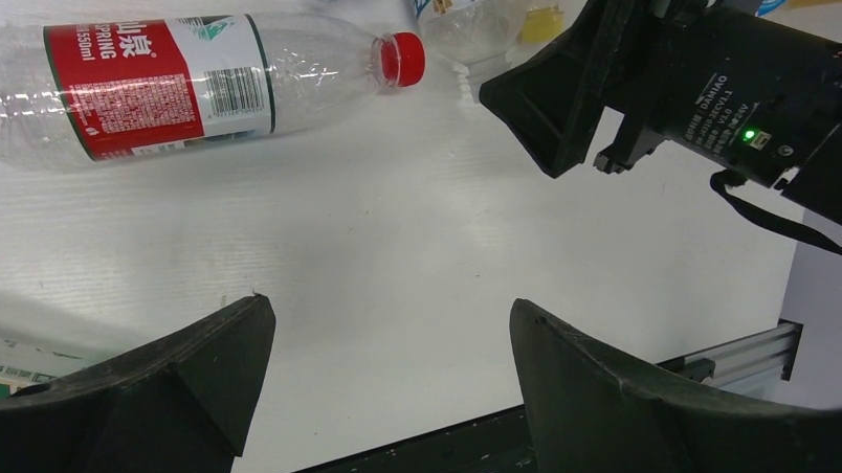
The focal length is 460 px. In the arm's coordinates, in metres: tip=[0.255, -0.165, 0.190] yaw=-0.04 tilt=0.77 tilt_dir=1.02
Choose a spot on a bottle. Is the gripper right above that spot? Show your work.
Bottle: pixel (85, 93)
Spot straight below the gripper: (284, 223)
Error right in the picture ≈ -0.095 m
Error up in the picture ≈ 0.074 m
Picture right, in the arm's axes = (cos(yaw), sin(yaw)) = (cos(-0.04), sin(-0.04)) = (0.999, -0.040)
Picture up, in the arm's axes = (-sin(yaw), cos(yaw)) = (0.040, 0.999)
Move = error right · picture right + error up · picture up = -0.095 · (0.999, -0.040) + 0.074 · (0.040, 0.999) = (-0.092, 0.078) m
New position = tip + move = (0.255, -0.165) + (-0.092, 0.078) = (0.163, -0.087) m
Distance to move = √((-0.092)² + 0.078²) = 0.121 m
Lined up (within 0.02 m)? 0.121 ≥ 0.02, so no
